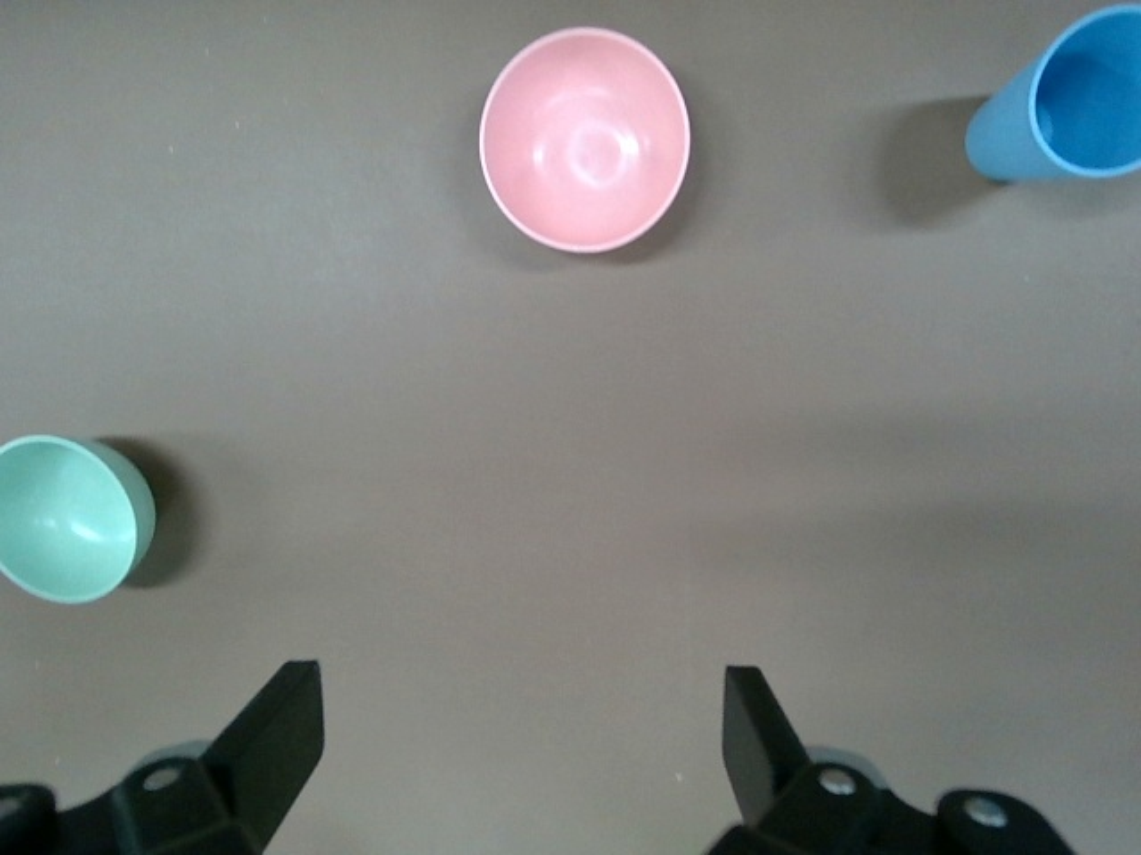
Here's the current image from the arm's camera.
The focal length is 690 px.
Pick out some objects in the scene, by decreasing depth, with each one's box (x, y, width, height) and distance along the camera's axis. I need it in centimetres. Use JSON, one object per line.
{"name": "mint green cup", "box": [0, 435, 155, 169], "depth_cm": 56.9}
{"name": "pink bowl", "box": [480, 28, 210, 225], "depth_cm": 47.8}
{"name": "blue cup", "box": [966, 4, 175, 178], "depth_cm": 43.6}

